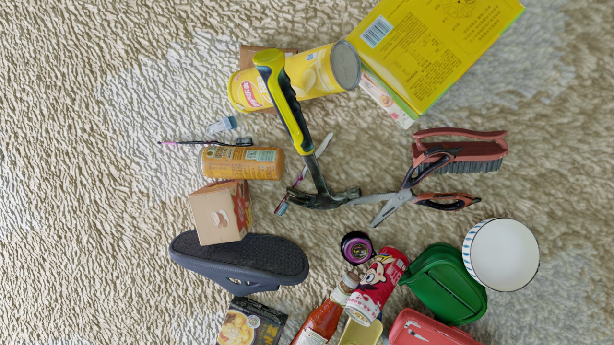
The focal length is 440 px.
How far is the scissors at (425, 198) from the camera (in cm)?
71.1
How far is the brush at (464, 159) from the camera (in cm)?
69.5
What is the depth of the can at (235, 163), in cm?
77.7
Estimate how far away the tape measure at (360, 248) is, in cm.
78.0
